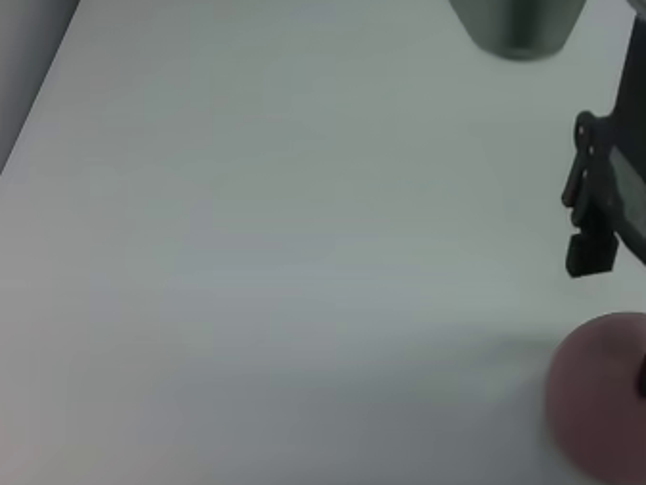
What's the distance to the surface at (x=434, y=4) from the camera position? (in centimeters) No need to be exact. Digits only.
66
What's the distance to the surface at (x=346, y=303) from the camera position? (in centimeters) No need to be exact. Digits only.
56
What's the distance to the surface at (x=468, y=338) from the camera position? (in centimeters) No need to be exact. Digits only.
53
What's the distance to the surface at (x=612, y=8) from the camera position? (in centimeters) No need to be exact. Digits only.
63
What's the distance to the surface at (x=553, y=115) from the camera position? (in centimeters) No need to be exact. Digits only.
60
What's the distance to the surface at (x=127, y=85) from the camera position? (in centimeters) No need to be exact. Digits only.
68
